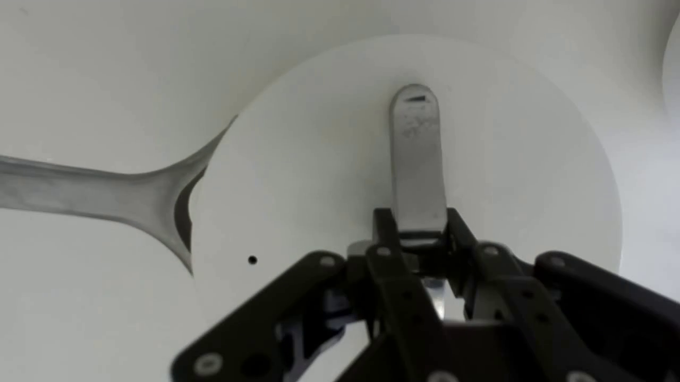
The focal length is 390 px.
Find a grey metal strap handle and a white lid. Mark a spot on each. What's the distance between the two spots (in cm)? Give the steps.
Grey metal strap handle: pixel (417, 154), depth: about 15.8 cm
White lid: pixel (297, 159), depth: about 17.6 cm
Gap in the image plane: about 5.1 cm
Depth gap = 17.6 - 15.8 = 1.8 cm
Total distance = sqrt(gap in the image plane^2 + depth gap^2) = sqrt(5.1^2 + 1.8^2) = 5.4 cm
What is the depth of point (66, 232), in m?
0.311
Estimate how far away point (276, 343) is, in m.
0.090
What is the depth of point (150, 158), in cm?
30.1
